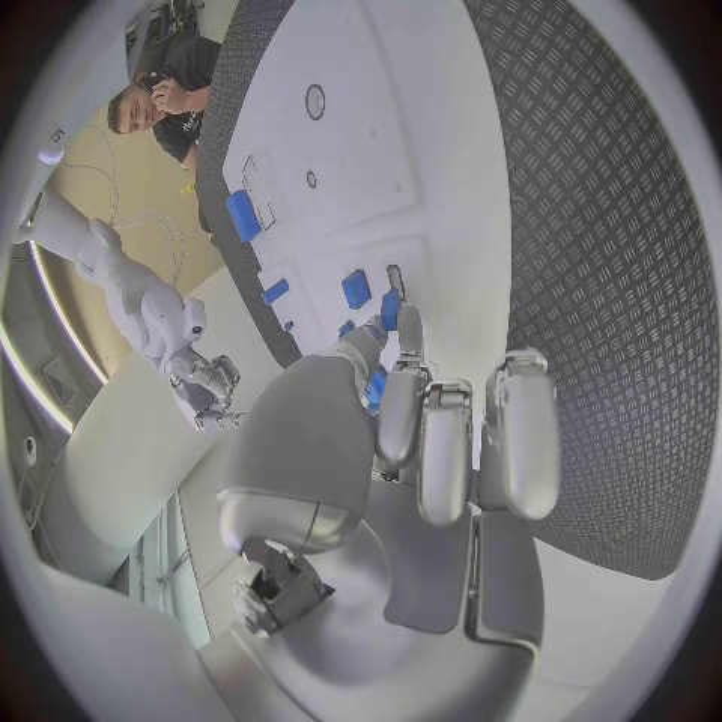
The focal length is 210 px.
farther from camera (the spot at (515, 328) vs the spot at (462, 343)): spot at (462, 343)
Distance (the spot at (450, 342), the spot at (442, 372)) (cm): 3.1
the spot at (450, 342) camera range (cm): 15.2
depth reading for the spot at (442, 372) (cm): 17.5
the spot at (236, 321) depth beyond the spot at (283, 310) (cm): 107.9
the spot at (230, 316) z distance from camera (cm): 137.2
